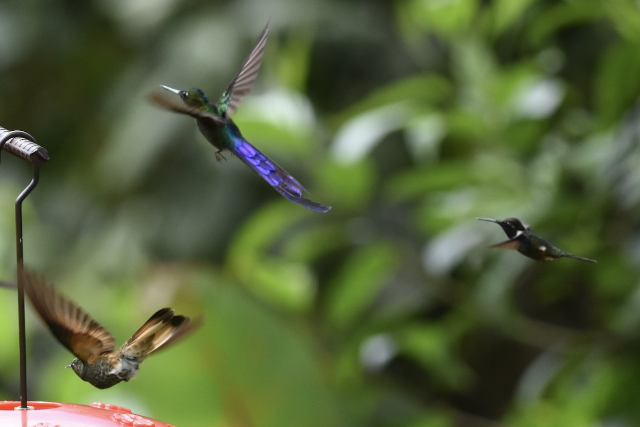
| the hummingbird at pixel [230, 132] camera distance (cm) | 83.5 |
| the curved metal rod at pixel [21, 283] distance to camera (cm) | 79.7 |
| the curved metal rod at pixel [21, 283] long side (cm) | 16.6 |
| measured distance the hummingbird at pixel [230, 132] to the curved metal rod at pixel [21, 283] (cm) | 17.0 |
